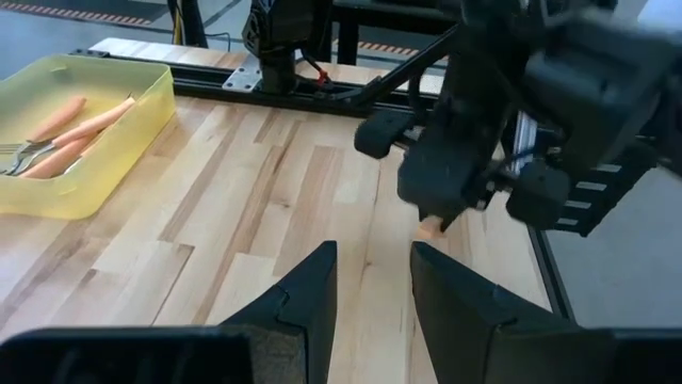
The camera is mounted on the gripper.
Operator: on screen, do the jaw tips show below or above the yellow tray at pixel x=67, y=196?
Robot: below
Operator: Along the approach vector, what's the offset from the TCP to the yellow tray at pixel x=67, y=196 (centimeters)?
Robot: 22.8 cm
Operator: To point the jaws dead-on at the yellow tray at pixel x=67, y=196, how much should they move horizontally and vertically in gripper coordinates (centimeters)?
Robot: left by 29.2 cm, down by 6.5 cm
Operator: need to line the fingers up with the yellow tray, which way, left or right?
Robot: left
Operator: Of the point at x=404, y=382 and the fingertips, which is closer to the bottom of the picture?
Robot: the point at x=404, y=382
